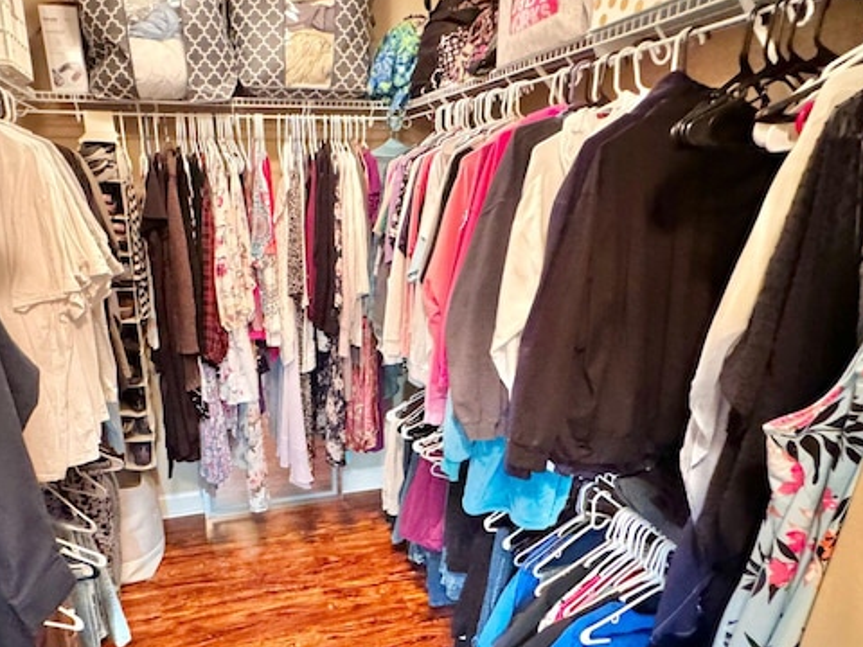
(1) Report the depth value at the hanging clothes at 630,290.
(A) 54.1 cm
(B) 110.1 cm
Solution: (B) 110.1 cm
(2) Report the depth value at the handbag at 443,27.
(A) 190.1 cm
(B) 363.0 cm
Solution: (A) 190.1 cm
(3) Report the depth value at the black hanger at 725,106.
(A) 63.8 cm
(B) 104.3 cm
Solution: (B) 104.3 cm
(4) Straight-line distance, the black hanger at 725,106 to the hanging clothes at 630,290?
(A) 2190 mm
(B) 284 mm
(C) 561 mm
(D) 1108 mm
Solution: (B) 284 mm
